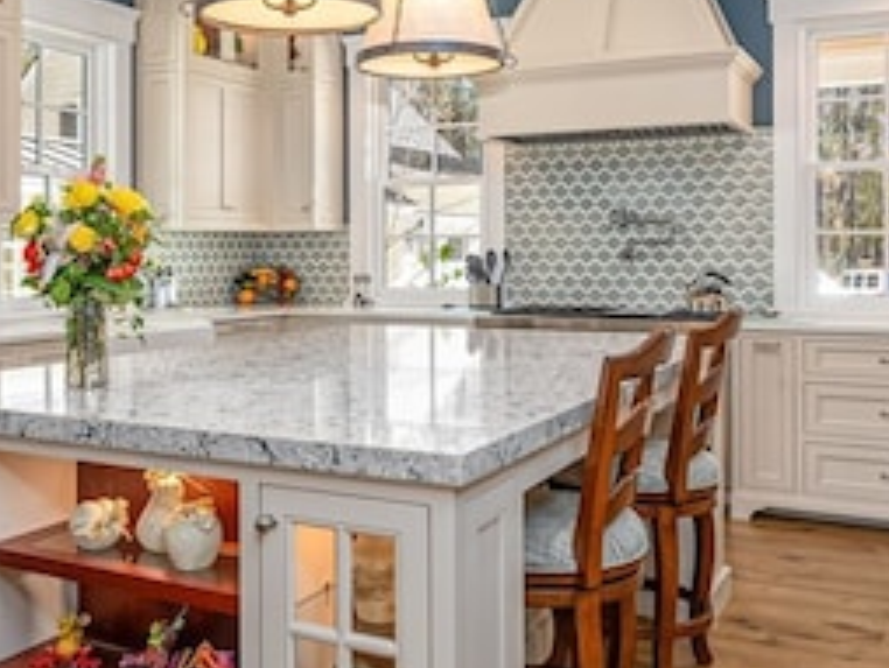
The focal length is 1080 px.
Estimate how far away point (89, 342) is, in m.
2.385
